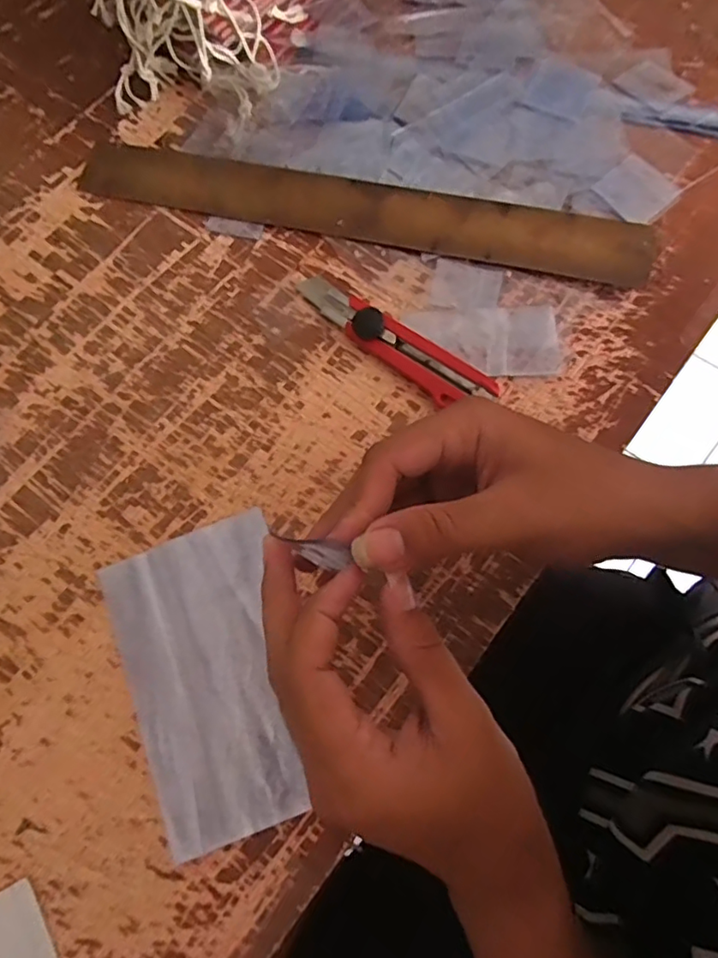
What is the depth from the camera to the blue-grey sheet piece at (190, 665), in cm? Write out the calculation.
Opposite edges: (177, 536), (258, 834)
Actual size across the line of sight ≈ 17.9 cm
Apparent size = √((258 − 177)² + (834 − 536)²) = 309 px
Focal length ≈ 570 px
Distance from the camera = focal length × actual size ÷ apparent size = 570 × 17.9 ÷ 309 = 33.0 cm
